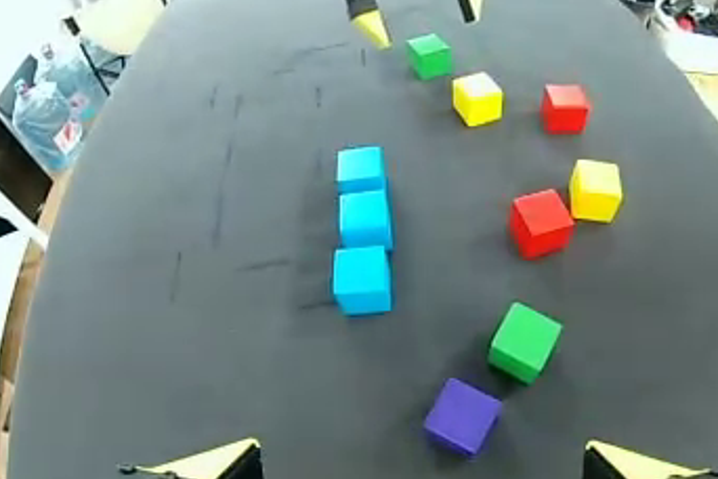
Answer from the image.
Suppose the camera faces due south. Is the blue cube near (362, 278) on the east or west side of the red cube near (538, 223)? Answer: east
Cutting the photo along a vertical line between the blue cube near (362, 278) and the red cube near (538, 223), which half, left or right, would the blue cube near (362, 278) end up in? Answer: left
